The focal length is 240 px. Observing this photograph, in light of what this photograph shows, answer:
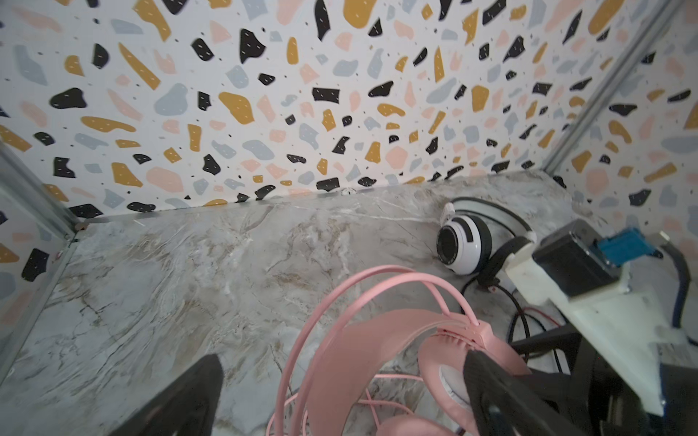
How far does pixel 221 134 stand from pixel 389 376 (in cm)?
47.4

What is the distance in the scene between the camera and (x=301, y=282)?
42.3cm

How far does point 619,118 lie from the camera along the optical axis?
1.914 feet

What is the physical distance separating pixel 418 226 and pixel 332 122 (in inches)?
10.76

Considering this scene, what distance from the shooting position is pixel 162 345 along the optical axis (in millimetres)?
346

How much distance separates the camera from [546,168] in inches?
28.81

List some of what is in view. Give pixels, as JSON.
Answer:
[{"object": "headband", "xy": [340, 340]}]

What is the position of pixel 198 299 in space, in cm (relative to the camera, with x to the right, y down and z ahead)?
(-23.5, 10.4, 39.3)

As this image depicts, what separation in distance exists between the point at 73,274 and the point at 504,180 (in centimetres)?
94.4

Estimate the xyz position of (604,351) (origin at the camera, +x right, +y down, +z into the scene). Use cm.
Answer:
(13.8, 6.0, 12.9)

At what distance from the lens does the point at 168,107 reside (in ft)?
1.329

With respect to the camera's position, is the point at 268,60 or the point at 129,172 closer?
the point at 268,60

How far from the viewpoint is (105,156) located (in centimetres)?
42.9

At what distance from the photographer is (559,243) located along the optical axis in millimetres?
135

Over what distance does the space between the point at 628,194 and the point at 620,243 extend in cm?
71.5

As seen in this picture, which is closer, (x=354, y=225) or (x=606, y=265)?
(x=606, y=265)

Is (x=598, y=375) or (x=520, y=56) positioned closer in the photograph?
(x=598, y=375)

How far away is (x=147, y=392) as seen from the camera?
31.1 centimetres
